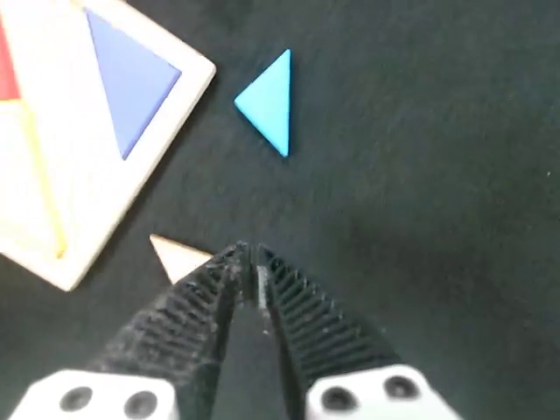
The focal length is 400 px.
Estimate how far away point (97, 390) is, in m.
0.074
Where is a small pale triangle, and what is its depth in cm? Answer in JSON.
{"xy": [179, 257], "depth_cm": 18.4}
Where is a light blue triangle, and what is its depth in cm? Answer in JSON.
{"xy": [272, 100], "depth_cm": 18.0}
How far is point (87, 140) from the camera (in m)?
0.175
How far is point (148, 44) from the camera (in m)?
0.175
